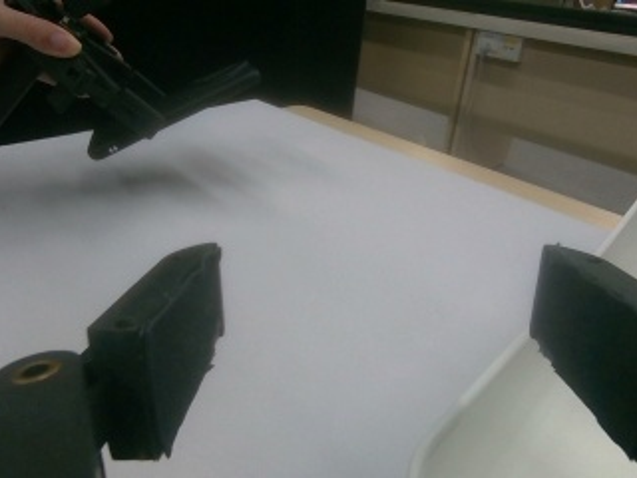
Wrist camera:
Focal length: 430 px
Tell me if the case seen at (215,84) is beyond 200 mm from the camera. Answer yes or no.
yes

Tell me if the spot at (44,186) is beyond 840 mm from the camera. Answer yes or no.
no

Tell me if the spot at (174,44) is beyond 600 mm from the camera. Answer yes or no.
yes

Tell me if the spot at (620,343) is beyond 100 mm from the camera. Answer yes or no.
no

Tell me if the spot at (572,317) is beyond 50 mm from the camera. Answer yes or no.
yes

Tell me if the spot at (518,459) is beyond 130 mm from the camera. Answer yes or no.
yes

